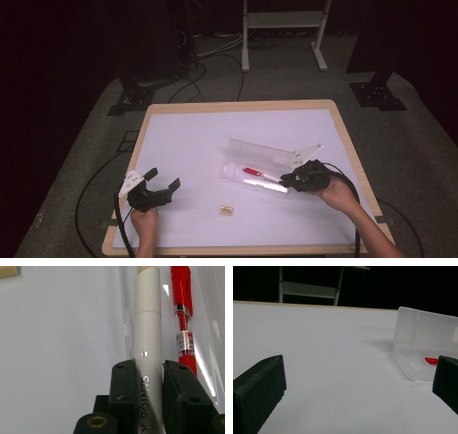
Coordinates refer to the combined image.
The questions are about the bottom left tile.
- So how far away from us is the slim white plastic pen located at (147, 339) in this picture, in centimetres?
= 9.5
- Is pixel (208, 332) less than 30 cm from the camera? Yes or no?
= Yes
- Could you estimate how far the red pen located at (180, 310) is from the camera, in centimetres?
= 19.3
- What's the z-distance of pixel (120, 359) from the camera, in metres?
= 0.189
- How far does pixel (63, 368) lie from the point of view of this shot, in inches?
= 7.3
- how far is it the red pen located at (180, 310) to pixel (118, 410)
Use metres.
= 0.140
